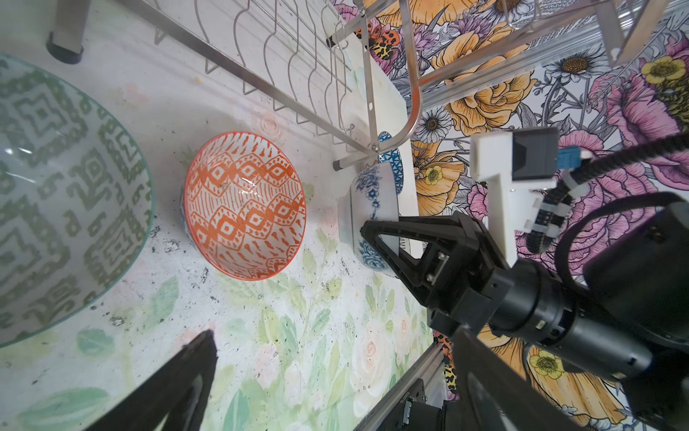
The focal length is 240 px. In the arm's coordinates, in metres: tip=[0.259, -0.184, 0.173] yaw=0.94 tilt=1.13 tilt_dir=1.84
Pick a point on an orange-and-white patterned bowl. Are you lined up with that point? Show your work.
Orange-and-white patterned bowl: at (245, 202)
Spot straight below the gripper: (163, 321)
Offset right in the image ≈ 0.049 m
Offset up in the image ≈ 0.102 m
Image right, in the arm's axes = (cos(yaw), sin(yaw)) = (cos(0.94), sin(0.94)) = (0.590, 0.808)
Image up, in the arm's axes = (-sin(yaw), cos(yaw)) = (-0.808, 0.590)
Move = offset right × image right + offset up × image up = 0.049 × (0.590, 0.808) + 0.102 × (-0.808, 0.590) = (-0.054, 0.100) m
Goal = tip + move = (0.259, -0.184) + (-0.054, 0.100) = (0.205, -0.084) m
Distance to move = √((-0.054)² + 0.100²) = 0.114 m
Lined up (within 0.02 m)? 0.114 ≥ 0.02, so no
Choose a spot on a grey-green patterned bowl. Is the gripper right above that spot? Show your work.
Grey-green patterned bowl: at (77, 210)
Spot straight below the gripper: (163, 321)
Offset right in the image ≈ -0.065 m
Offset up in the image ≈ 0.064 m
Image right, in the arm's axes = (cos(yaw), sin(yaw)) = (cos(0.94), sin(0.94)) = (0.590, 0.808)
Image up, in the arm's axes = (-sin(yaw), cos(yaw)) = (-0.808, 0.590)
Move = offset right × image right + offset up × image up = -0.065 × (0.590, 0.808) + 0.064 × (-0.808, 0.590) = (-0.090, -0.015) m
Goal = tip + move = (0.259, -0.184) + (-0.090, -0.015) = (0.169, -0.199) m
Distance to move = √((-0.090)² + (-0.015)²) = 0.091 m
Lined up (within 0.02 m)? 0.091 ≥ 0.02, so no
